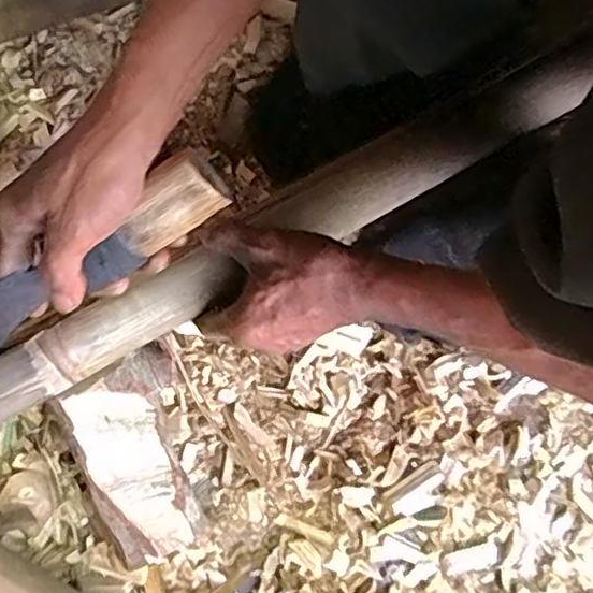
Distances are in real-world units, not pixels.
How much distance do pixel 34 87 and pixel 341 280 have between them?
0.340 meters

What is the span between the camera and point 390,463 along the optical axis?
0.556 meters

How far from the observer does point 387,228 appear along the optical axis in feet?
1.820

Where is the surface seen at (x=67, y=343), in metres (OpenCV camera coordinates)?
(-0.162, 0.033, 0.456)

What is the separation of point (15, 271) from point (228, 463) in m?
0.247

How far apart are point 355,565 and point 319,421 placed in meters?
0.108

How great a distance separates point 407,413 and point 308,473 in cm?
9.3

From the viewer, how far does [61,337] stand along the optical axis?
45.5 centimetres

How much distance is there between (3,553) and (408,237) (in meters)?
0.390

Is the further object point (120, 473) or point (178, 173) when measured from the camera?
point (120, 473)

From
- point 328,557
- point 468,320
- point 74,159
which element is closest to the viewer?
point 74,159

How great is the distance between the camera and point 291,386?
1.836 ft

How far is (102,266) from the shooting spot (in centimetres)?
38.3

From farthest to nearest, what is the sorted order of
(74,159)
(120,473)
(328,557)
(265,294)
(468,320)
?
1. (328,557)
2. (120,473)
3. (265,294)
4. (468,320)
5. (74,159)

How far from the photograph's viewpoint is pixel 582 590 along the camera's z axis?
572 millimetres

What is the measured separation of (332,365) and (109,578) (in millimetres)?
239

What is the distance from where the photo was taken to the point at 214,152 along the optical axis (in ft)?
1.848

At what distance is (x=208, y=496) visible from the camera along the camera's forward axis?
0.551 m

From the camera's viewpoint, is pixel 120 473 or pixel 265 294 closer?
pixel 265 294

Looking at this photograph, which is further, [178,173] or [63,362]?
[63,362]

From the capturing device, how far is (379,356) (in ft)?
1.877

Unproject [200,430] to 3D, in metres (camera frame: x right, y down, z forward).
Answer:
(-0.081, 0.108, 0.554)

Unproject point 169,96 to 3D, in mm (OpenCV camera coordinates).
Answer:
(-70, -111, 350)
